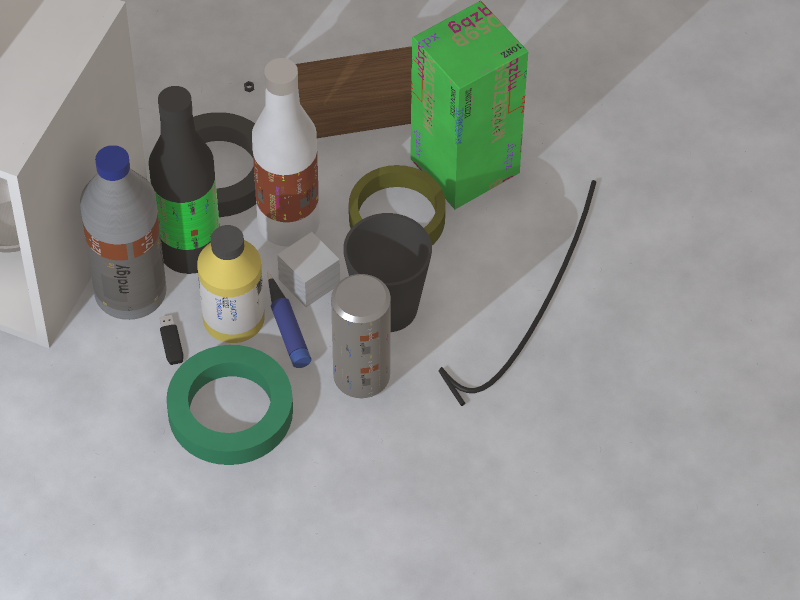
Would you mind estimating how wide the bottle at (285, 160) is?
0.2 ft

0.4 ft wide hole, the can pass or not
yes

